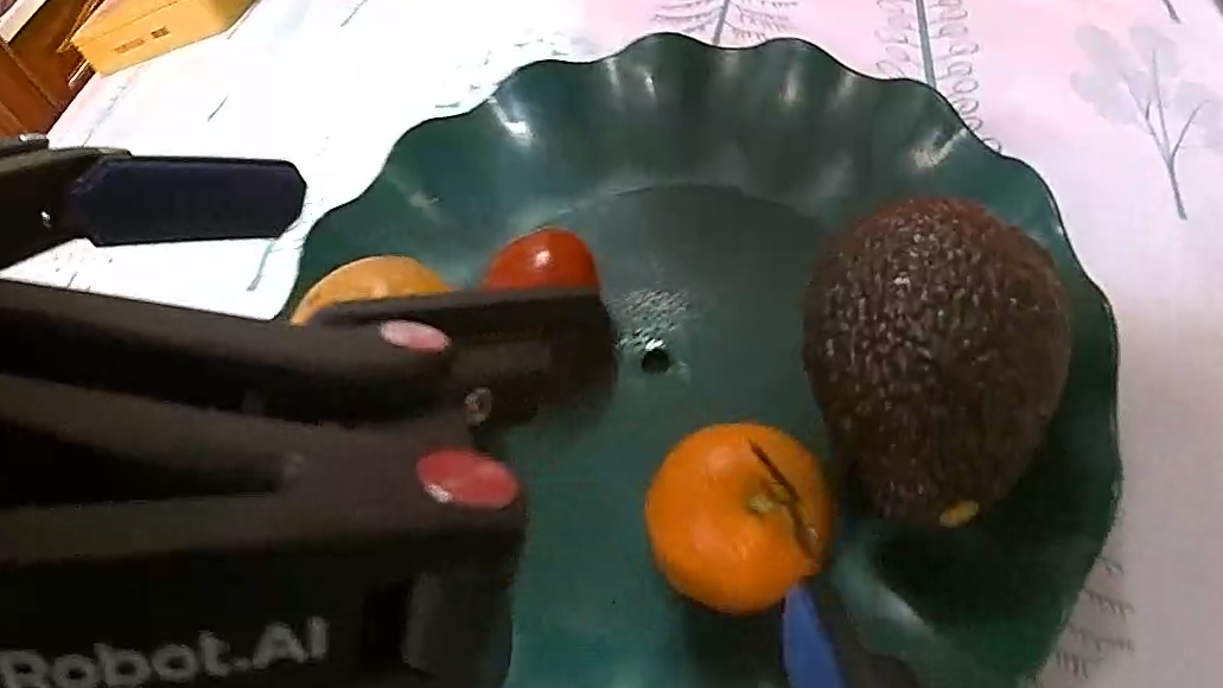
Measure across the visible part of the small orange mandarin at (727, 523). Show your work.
Physical span ≈ 4.0 cm
Edge pixels: (665, 576), (811, 453)
Span in pixels = √((811 - 665)² + (576 - 453)²) = 191 px
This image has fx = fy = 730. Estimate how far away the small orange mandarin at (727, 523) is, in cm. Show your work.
Depth = focal length × physical span / span in pixels = 730 × 4.0 / 191 = 15.3 cm
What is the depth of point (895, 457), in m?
0.138
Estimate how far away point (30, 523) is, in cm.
3.5
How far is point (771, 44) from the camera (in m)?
0.219
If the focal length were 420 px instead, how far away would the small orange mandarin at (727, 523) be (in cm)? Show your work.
Depth = focal length × physical span / span in pixels = 420 × 4.0 / 191 = 8.8 cm
